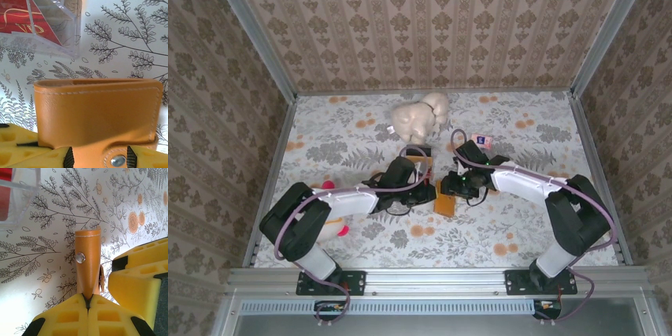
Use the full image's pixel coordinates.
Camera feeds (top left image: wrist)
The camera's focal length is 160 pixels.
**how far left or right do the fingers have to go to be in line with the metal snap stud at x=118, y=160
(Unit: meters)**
Right: 0.012 meters.

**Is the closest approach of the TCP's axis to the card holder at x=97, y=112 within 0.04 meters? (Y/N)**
Y.

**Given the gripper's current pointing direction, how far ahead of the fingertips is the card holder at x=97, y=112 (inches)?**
0.4 inches.

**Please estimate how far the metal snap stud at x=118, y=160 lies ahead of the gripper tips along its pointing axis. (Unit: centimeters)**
0.9 centimeters.

